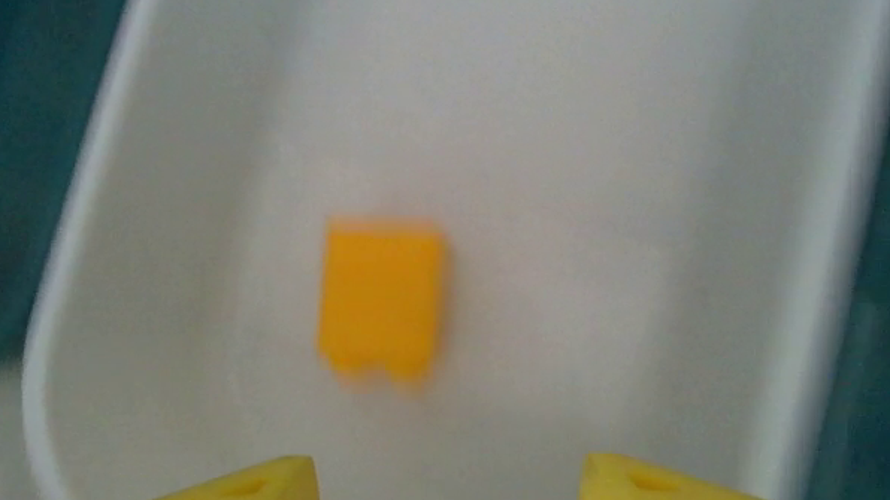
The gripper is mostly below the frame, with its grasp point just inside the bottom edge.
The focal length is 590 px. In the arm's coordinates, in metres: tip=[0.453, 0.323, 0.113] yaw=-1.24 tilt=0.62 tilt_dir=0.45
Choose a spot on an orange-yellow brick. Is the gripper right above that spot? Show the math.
Orange-yellow brick: pixel (383, 270)
Going straight down, the gripper lands at: (472, 421)
Gap right in the picture ~ -0.021 m
Gap up in the picture ~ 0.043 m
Picture right, in the arm's axes = (cos(yaw), sin(yaw)) = (cos(-1.24), sin(-1.24)) = (0.325, -0.946)
Picture up, in the arm's axes = (-sin(yaw), cos(yaw)) = (0.946, 0.325)
Move = gap right * picture right + gap up * picture up = -0.021 * (0.325, -0.946) + 0.043 * (0.946, 0.325) = (0.034, 0.034) m
New position = tip + move = (0.453, 0.323) + (0.034, 0.034) = (0.487, 0.357) m
Distance to move = sqrt(0.034**2 + 0.034**2) = 0.048 m
Lined up (within 0.02 m)? 0.048 >= 0.02, so no
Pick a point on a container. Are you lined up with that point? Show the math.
Container: pixel (629, 102)
Going straight down, the gripper lands at: (472, 421)
Gap right in the picture ~ 0.052 m
Gap up in the picture ~ 0.099 m
Picture right, in the arm's axes = (cos(yaw), sin(yaw)) = (cos(-1.24), sin(-1.24)) = (0.325, -0.946)
Picture up, in the arm's axes = (-sin(yaw), cos(yaw)) = (0.946, 0.325)
Move = gap right * picture right + gap up * picture up = 0.052 * (0.325, -0.946) + 0.099 * (0.946, 0.325) = (0.111, -0.017) m
New position = tip + move = (0.453, 0.323) + (0.111, -0.017) = (0.564, 0.306) m
Distance to move = sqrt(0.111**2 + (-0.017)**2) = 0.112 m
Lined up (within 0.02 m)? 0.112 >= 0.02, so no
